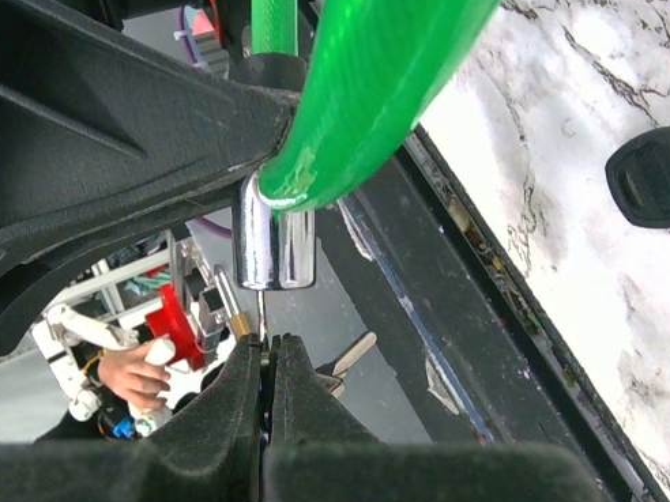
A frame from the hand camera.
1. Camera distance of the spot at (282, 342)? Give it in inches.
5.2 inches
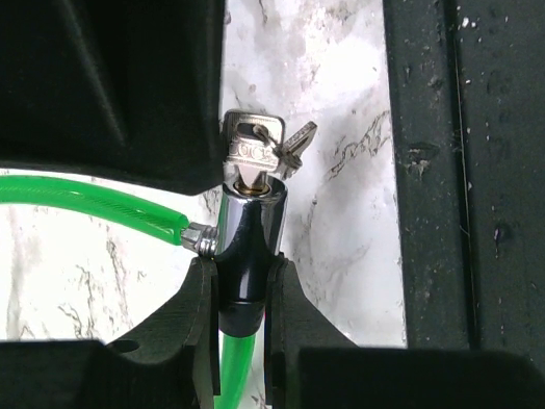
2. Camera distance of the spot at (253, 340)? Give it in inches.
6.1 inches
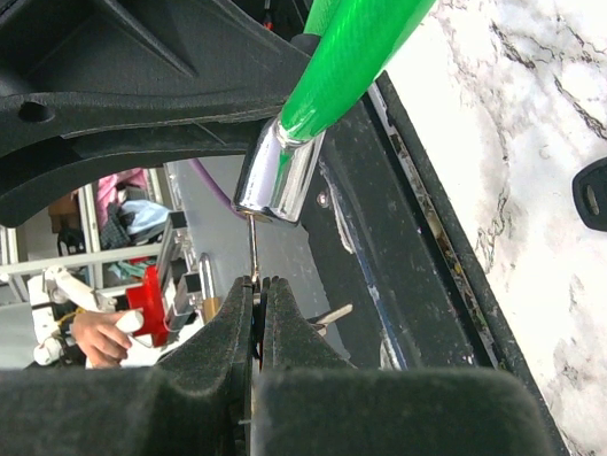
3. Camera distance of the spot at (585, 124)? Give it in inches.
6.8 inches
